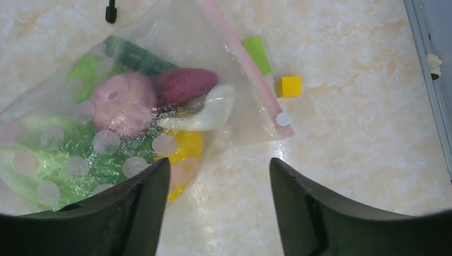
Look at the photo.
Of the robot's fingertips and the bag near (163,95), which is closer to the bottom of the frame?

the robot's fingertips

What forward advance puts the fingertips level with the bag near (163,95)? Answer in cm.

11.2

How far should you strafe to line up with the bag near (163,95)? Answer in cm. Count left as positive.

+6.4

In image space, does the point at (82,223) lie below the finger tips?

yes

